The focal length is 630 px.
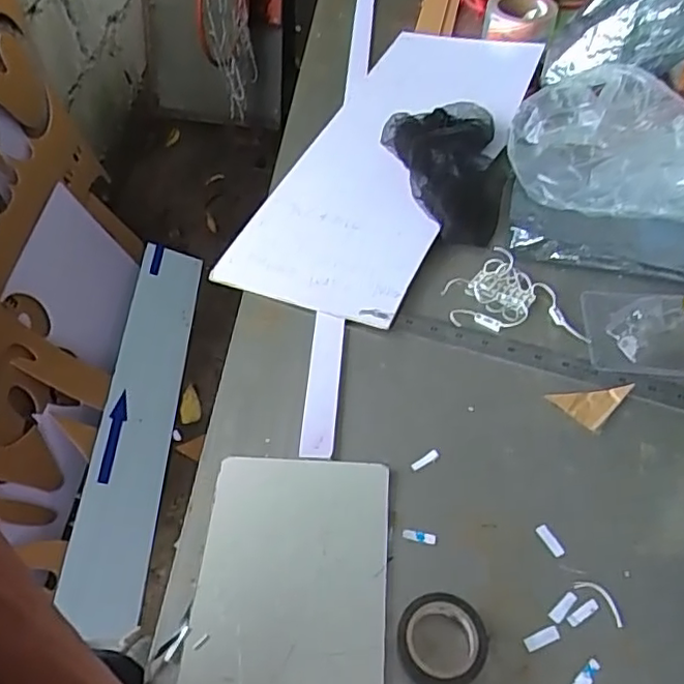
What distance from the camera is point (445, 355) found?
59.7 centimetres

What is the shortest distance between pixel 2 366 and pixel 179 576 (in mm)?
933

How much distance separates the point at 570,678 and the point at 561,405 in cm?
22.0

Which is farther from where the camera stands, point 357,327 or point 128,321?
point 128,321

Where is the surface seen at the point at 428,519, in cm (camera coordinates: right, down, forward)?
(6.9, 14.1, 49.6)

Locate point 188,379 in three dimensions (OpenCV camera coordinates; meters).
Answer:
(-0.368, 0.089, 1.514)

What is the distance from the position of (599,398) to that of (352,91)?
617 mm

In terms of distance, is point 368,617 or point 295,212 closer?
point 368,617

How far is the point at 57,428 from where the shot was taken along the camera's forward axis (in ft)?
4.26

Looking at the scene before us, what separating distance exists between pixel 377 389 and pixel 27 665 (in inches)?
14.07

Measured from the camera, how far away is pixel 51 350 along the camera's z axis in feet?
4.33

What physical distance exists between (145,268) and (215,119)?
676mm

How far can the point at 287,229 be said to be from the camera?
2.288 feet

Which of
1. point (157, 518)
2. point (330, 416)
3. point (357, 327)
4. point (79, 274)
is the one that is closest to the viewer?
point (330, 416)

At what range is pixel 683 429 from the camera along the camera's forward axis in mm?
549

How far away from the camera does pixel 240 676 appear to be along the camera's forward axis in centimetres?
42.5

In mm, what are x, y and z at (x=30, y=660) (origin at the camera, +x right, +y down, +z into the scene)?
(-132, 135, 266)

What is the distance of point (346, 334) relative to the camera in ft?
2.01

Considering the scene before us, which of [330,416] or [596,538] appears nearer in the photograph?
[596,538]

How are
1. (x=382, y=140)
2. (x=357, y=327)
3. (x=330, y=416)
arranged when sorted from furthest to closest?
(x=382, y=140), (x=357, y=327), (x=330, y=416)

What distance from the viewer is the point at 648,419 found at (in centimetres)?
55.1

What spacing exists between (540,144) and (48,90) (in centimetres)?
123.6

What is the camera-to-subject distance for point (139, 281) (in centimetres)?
161.7
